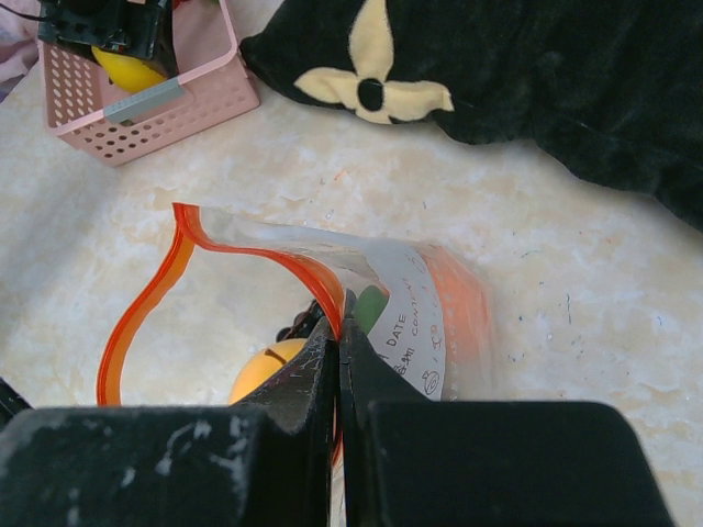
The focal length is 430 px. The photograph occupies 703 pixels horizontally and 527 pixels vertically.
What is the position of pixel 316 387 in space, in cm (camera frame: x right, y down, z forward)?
(-0.7, 2.4, 8.6)

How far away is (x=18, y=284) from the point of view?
1.536 feet

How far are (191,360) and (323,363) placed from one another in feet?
1.11

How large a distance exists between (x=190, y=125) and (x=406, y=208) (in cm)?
25.6

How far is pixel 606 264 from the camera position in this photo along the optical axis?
13.93 inches

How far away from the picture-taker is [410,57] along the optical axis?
34.6cm

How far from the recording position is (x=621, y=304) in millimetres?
342

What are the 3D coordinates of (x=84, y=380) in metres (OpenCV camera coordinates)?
(-0.260, 0.110, 0.414)

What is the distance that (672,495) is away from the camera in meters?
0.30

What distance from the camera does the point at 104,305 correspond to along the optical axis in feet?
1.43

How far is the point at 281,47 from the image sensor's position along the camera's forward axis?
15.74 inches

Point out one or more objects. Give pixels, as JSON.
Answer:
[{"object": "red-orange zipper", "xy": [143, 307]}]

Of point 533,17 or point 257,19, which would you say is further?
point 257,19

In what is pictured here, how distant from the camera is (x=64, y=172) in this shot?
509mm

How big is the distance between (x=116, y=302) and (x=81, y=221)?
0.385 ft

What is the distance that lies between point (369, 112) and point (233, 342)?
0.25 meters

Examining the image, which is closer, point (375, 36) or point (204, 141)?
point (375, 36)

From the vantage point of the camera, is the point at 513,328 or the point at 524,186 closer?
the point at 513,328
